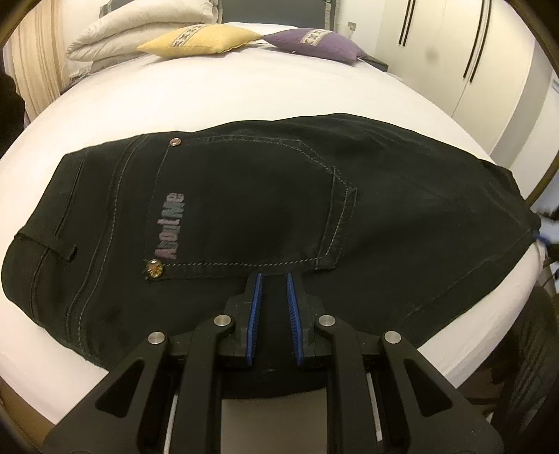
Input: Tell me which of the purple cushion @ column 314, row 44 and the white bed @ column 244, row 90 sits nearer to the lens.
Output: The white bed
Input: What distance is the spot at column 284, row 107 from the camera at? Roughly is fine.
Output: 35 cm
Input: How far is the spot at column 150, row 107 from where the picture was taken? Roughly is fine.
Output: 34 cm
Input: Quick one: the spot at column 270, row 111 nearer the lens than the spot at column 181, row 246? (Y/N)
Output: N
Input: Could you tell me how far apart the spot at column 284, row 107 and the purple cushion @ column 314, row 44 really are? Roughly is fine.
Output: 68 cm
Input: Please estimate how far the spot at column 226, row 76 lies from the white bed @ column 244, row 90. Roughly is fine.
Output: 13 cm
